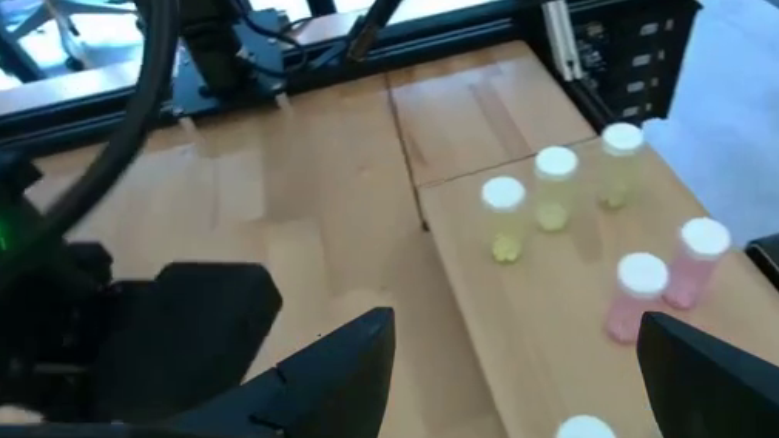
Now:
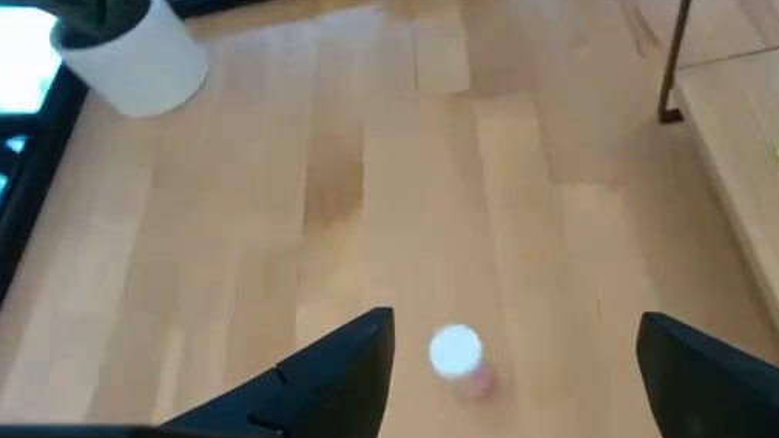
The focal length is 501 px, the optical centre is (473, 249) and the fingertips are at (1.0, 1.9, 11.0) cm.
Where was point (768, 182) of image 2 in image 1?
[483, 277]
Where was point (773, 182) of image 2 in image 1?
[487, 276]
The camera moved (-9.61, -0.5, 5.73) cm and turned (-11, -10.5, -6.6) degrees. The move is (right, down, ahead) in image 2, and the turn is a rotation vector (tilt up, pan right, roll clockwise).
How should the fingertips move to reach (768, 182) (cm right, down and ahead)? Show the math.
In image 1: (483, 277)
Lens distortion: small
With the camera's turn undone = (483, 277) rotated by (11, 10.5, 6.6) degrees = (579, 186)
Parallax in x = 579 - 768 = -189 px
Pixels from centre = 579 - 473 = 106 px
Depth = (focal length × move right - pixels from centre × move ahead) / parallax = (501 × (-9.61) - 106 × 5.73) / (-189) = (-4814.61 - 607.38) / (-189) = -5421.99 / (-189) = 28.7 cm
Right of the camera ≈ 17.1 cm
Down from the camera ≈ -3.8 cm
Offset = (right, down, depth) - fingertips = (17.1, -3.8, 28.7) - (1.0, 1.9, 11.0) = (16.1, -5.7, 17.7) cm
Between the fingers? no
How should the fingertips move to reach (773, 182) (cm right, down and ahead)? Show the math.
In image 1: (487, 276)
Lens distortion: small
With the camera's turn undone = (487, 276) rotated by (11, 10.5, 6.6) degrees = (583, 186)
Parallax in x = 583 - 773 = -190 px
Pixels from centre = 583 - 473 = 110 px
Depth = (focal length × move right - pixels from centre × move ahead) / parallax = (501 × (-9.61) - 110 × 5.73) / (-190) = (-4814.61 - 630.3) / (-190) = -5444.91 / (-190) = 28.7 cm
Right of the camera ≈ 17.4 cm
Down from the camera ≈ -3.8 cm
Offset = (right, down, depth) - fingertips = (17.4, -3.8, 28.7) - (1.0, 1.9, 11.0) = (16.4, -5.7, 17.7) cm
Between the fingers? no
